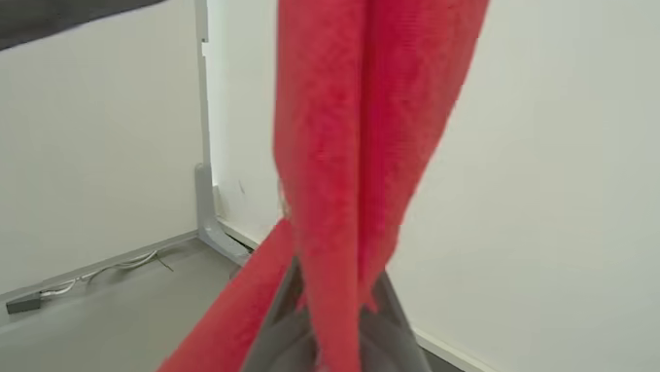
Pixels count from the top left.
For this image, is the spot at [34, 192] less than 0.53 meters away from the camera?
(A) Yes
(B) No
B

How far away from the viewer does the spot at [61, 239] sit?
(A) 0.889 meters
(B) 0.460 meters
A

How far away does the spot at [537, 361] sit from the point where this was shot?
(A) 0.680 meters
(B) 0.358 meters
A

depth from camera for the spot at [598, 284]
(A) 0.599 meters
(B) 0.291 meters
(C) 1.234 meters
A

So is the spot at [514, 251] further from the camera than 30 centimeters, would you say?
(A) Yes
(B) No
A

